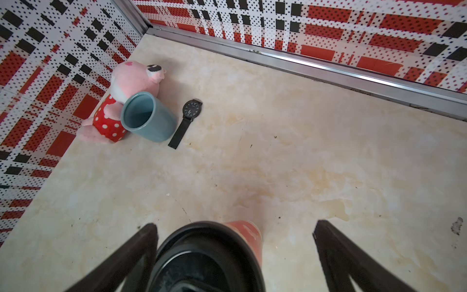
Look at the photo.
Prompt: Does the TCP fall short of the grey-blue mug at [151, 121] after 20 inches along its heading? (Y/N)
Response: N

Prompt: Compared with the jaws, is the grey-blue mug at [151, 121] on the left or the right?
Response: I'd say left.

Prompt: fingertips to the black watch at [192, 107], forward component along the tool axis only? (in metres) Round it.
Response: About 0.29 metres along the axis.

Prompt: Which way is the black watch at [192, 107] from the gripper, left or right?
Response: I'd say left.

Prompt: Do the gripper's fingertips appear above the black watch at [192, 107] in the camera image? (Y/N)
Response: N.

